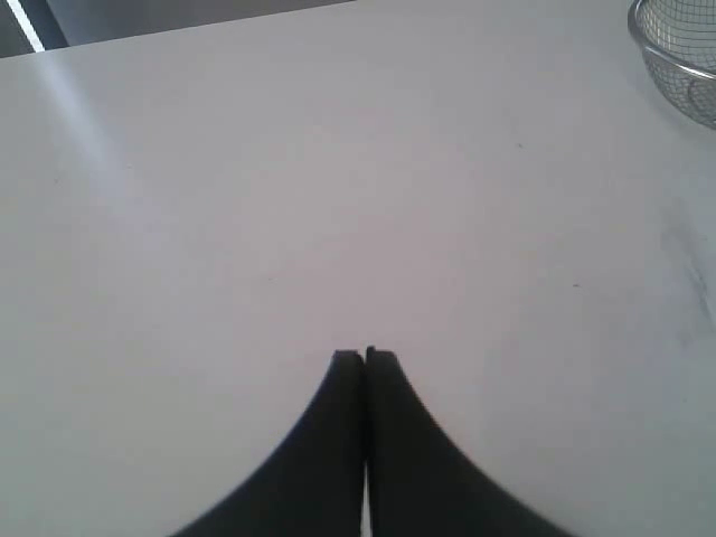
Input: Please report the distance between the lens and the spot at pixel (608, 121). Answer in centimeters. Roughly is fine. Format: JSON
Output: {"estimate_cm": 41}
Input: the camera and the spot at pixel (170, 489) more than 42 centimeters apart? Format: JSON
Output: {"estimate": false}
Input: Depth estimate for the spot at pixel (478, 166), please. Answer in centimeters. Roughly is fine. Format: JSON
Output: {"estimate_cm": 39}
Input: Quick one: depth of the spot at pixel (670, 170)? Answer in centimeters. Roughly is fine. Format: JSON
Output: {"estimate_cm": 36}
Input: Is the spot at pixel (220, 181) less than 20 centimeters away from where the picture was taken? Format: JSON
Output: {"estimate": false}
